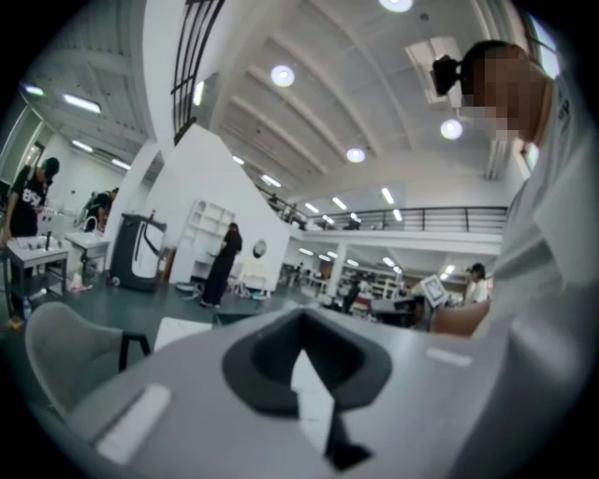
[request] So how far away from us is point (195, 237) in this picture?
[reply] around 2.712 m
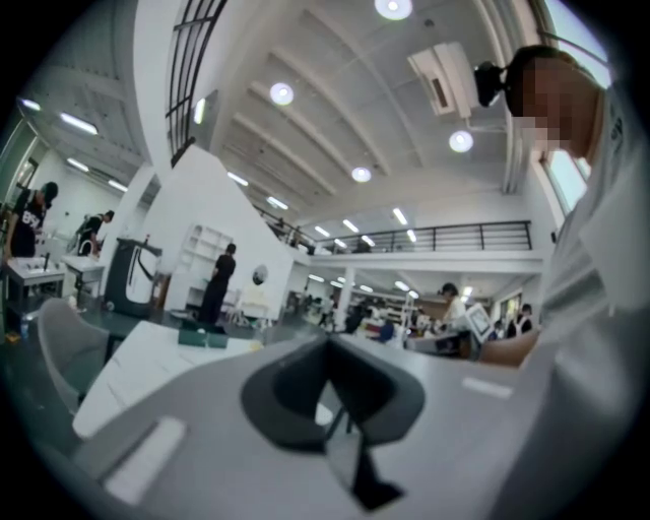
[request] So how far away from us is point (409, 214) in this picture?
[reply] around 6.274 m
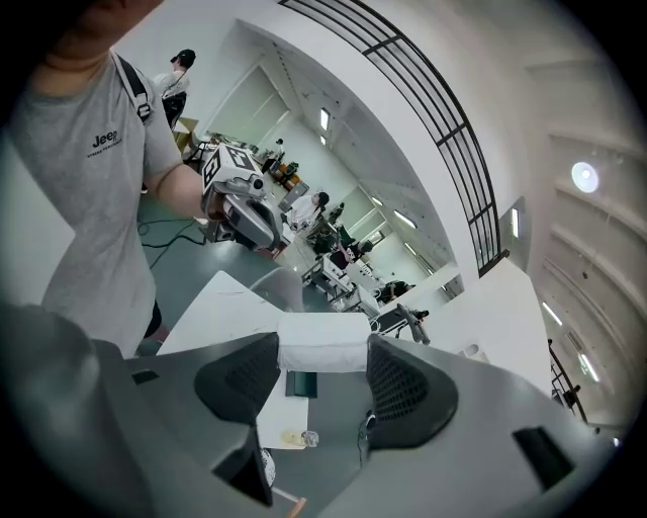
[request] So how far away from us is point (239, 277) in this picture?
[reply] around 1.693 m
